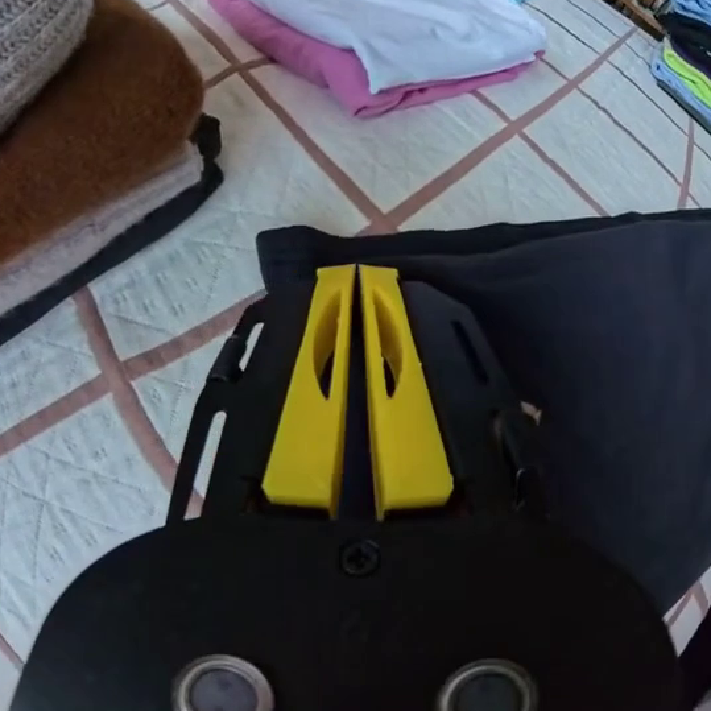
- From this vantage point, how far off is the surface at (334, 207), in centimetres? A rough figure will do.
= 29
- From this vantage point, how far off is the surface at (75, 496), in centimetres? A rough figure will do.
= 20
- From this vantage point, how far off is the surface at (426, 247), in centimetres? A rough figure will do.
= 27
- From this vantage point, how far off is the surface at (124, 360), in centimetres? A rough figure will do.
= 23
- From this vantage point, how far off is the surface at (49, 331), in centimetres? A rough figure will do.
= 22
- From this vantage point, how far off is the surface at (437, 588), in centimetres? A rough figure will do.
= 5
